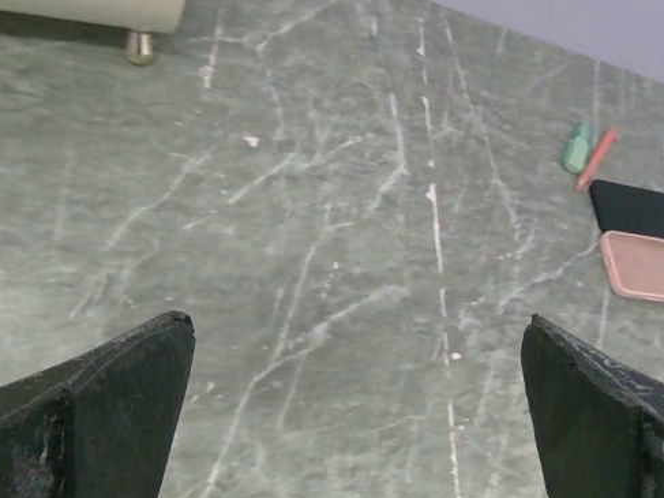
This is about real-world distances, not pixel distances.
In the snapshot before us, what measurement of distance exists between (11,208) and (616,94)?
0.71 m

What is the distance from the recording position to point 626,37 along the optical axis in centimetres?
75.3

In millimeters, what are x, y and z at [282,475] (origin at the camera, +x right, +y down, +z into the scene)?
(-33, 157, 411)

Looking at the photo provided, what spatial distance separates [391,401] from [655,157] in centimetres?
51.3

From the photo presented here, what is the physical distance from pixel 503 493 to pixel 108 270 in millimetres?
347

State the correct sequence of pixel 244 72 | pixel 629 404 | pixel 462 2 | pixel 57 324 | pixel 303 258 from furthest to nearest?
pixel 462 2
pixel 244 72
pixel 303 258
pixel 57 324
pixel 629 404

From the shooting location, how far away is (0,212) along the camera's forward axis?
0.43 meters

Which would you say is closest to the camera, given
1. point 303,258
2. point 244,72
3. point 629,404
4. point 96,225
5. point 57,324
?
point 629,404

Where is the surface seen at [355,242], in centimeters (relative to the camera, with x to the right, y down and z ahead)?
(2.1, -0.6, 51.9)

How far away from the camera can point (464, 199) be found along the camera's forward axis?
584 mm

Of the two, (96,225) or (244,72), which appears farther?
(244,72)

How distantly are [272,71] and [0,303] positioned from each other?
314 millimetres

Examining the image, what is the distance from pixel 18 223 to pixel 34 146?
67mm

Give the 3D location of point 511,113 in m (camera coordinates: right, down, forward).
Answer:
(0.209, -0.156, 0.667)

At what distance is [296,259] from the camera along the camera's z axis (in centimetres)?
49.2

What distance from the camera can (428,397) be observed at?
47.3cm

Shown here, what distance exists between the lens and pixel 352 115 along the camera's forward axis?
0.58 m

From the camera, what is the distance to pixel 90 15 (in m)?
0.46

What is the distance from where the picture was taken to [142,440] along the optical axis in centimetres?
12.1

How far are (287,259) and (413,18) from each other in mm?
368

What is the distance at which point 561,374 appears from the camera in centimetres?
11.2

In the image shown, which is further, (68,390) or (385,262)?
(385,262)

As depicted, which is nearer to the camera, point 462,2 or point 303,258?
point 303,258
